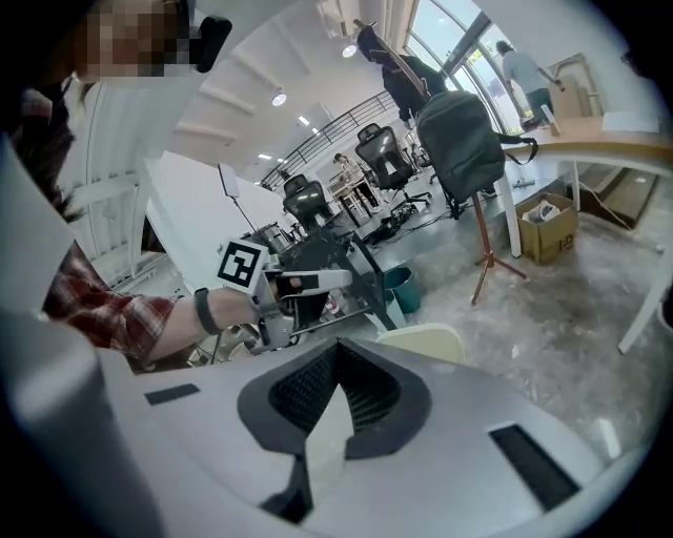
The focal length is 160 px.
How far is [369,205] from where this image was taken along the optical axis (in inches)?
137.93

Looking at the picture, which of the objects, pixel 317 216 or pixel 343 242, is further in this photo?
pixel 317 216

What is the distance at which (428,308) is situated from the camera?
40.70 inches

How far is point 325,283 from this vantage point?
0.743 ft

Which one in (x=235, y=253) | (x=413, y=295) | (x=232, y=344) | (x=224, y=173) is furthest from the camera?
(x=232, y=344)

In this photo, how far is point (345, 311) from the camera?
0.96 metres

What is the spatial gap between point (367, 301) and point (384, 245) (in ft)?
3.38

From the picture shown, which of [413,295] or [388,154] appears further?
[388,154]

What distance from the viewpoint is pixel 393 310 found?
2.991 ft

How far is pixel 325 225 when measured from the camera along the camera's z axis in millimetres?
588

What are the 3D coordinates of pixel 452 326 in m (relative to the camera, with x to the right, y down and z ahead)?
(0.693, 0.380, 0.801)

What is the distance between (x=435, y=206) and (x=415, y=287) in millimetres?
1216

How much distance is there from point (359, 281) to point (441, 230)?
976 mm

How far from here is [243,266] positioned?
19.1 cm

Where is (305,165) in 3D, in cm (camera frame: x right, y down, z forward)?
(-130.5, -392.5, 566.8)

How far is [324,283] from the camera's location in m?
0.23

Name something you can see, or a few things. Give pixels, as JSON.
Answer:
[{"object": "lid", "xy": [422, 342]}]

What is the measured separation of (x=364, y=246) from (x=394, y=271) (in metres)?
0.32
